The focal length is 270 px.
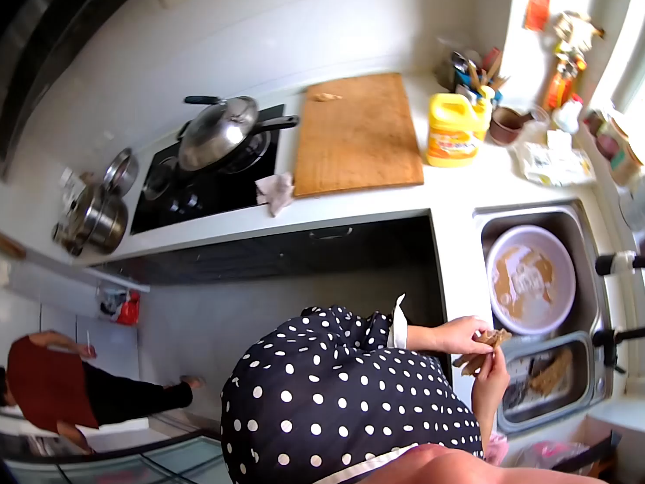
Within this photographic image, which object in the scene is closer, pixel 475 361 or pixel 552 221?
pixel 475 361

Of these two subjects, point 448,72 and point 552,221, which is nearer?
point 552,221

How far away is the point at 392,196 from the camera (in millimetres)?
653

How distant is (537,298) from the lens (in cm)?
61.7

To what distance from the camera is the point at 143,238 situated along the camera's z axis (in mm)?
991

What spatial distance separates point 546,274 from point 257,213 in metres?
0.93

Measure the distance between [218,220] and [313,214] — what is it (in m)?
0.34

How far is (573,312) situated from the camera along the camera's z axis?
20.49 inches

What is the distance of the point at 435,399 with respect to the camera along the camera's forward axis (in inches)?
9.50

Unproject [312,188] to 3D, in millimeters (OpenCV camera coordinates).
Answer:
(-28, -142, 708)

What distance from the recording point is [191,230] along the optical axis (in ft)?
2.89

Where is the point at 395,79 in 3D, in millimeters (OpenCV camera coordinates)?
(243, -581, 799)

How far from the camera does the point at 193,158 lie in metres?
0.75

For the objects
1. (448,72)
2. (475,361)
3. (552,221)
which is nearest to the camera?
(475,361)

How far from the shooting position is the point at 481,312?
1.791 ft

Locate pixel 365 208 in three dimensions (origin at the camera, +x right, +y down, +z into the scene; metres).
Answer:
(0.108, -0.084, 0.671)

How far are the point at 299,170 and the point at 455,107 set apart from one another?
1.476 feet

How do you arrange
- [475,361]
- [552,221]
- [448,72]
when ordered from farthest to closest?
[448,72] → [552,221] → [475,361]

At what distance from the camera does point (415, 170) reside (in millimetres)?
637

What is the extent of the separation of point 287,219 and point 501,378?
2.080ft

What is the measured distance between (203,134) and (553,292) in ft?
3.98

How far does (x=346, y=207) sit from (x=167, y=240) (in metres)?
0.73
